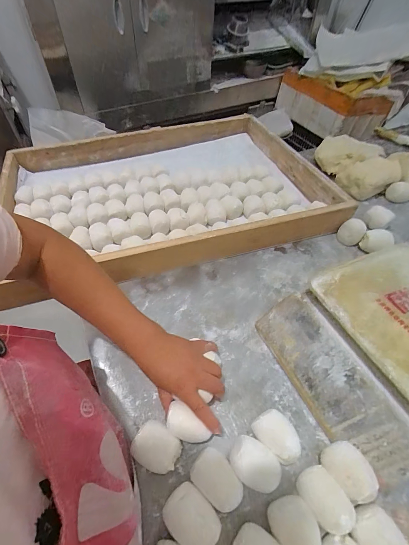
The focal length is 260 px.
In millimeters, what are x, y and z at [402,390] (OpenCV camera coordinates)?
(240, 147, 335)

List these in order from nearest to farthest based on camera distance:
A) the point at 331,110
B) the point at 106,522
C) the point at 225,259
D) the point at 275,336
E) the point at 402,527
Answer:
the point at 106,522
the point at 402,527
the point at 275,336
the point at 225,259
the point at 331,110

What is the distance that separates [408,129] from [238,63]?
958mm

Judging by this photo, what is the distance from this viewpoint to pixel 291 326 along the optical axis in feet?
1.475

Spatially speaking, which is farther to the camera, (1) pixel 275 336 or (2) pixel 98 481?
(1) pixel 275 336

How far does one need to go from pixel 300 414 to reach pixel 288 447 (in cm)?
7.6

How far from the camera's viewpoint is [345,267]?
1.547ft

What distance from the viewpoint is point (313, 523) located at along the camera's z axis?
27.9 cm

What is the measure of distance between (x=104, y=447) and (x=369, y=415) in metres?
0.336

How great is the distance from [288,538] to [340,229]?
1.925 feet

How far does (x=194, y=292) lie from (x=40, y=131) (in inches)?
44.66

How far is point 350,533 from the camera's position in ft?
0.972

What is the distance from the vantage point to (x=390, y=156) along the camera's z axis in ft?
2.724

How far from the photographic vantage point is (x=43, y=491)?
6.95 inches

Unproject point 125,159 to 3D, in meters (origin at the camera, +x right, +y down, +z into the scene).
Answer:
(-0.272, -0.372, 0.878)

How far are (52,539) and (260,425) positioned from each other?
0.262 metres

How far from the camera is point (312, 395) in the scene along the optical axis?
40.3 cm

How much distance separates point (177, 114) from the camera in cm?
148.8

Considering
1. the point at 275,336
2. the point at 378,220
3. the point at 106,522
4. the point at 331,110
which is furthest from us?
the point at 331,110

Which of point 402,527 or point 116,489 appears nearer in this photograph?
point 116,489

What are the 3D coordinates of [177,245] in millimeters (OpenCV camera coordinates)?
(-59, -52, 522)

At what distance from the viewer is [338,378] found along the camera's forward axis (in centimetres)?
38.9
